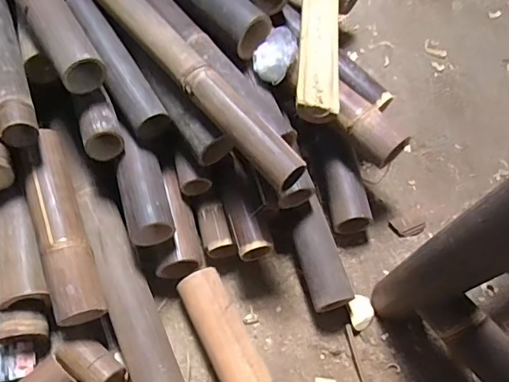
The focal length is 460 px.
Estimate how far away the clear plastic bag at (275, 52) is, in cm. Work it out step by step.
Endpoints: (289, 29), (260, 80)
Physical span: about 9.4 cm
Span in the image = sqrt((289 - 260)^2 + (80 - 29)^2) = 59 px
Depth = focal length * physical span / span in the image = 460 * 9.4 / 59 = 73.3 cm
